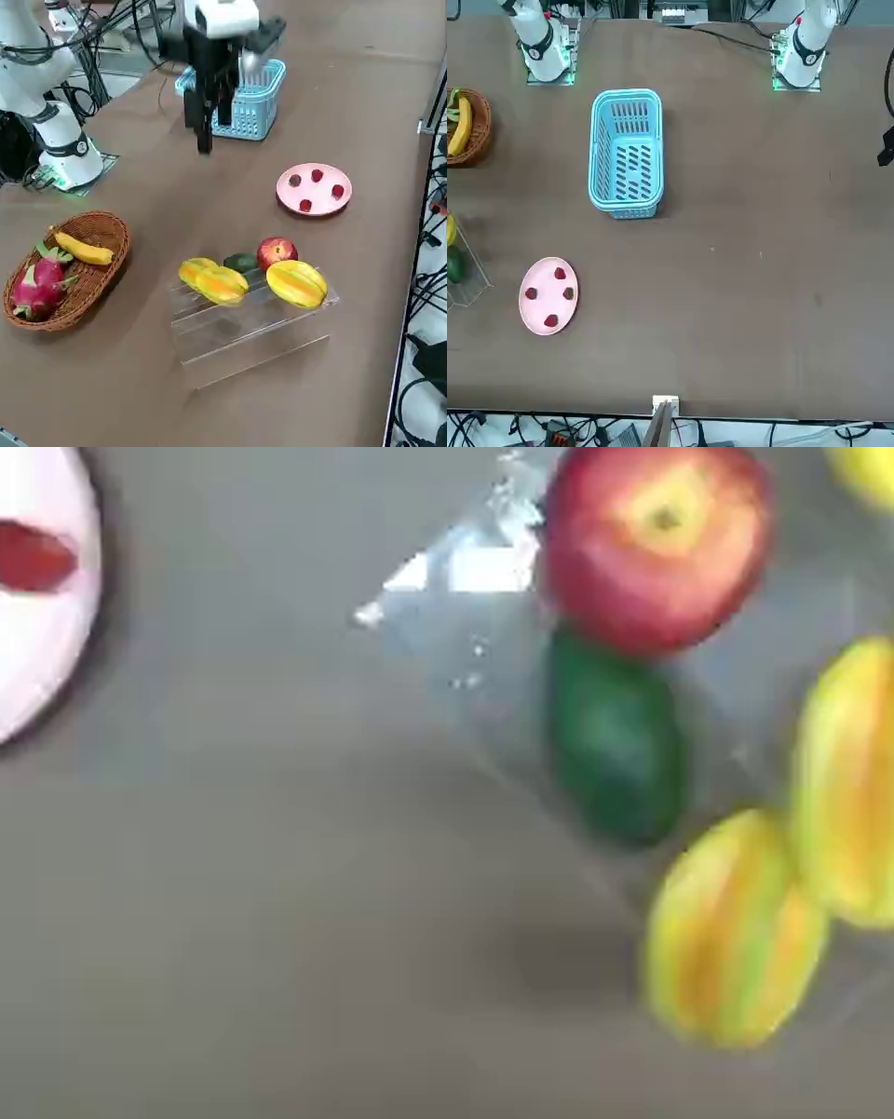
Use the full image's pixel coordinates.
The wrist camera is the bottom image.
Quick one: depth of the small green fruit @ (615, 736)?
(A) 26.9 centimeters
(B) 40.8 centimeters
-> (B)
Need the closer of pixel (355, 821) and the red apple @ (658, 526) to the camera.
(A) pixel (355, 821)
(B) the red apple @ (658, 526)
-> (B)
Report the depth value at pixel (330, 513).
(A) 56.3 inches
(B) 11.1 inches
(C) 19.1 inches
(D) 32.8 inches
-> (C)
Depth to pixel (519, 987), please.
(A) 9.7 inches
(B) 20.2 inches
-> (B)
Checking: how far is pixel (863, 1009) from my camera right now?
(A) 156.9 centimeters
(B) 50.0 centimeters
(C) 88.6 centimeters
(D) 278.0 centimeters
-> (B)
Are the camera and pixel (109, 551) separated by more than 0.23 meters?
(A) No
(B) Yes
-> (B)
